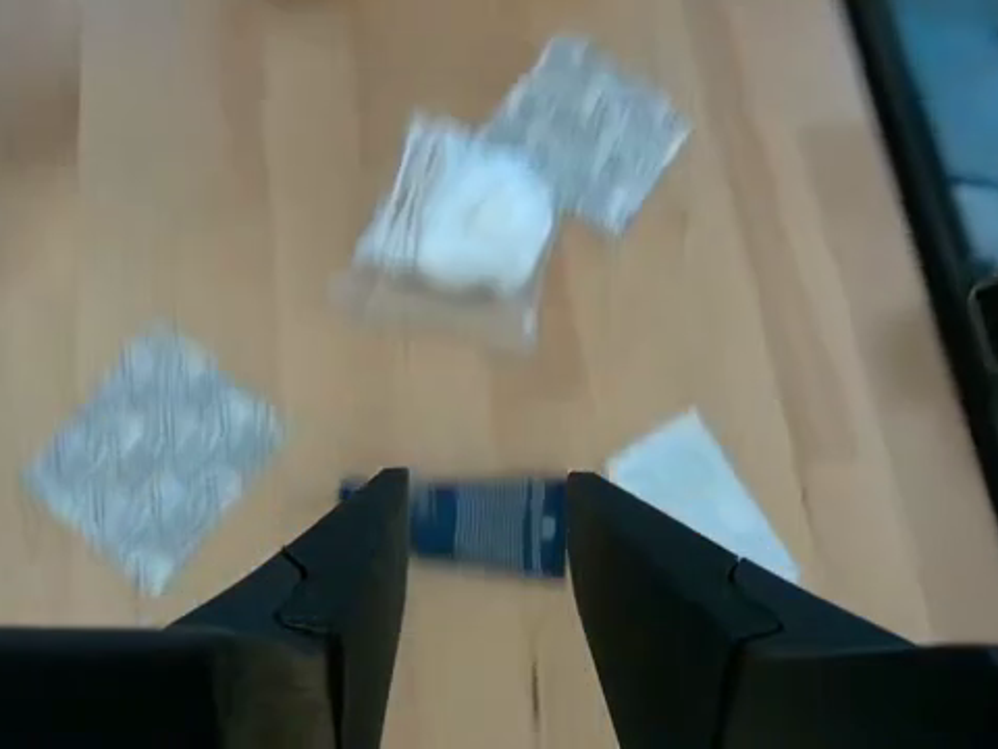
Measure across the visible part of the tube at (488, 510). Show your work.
Physical span ≈ 3.8 cm
Endpoints: (488, 477), (488, 569)
Span in the image = 569 - 477 = 92 px
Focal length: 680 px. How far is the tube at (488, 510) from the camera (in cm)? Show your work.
Depth = focal length * physical span / span in the image = 680 * 3.8 / 92 = 28.1 cm
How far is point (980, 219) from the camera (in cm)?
34.9
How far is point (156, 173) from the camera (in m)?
0.330
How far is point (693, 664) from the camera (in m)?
0.065
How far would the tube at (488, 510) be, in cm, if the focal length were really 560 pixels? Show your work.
Depth = focal length * physical span / span in the image = 560 * 3.8 / 92 = 23.1 cm
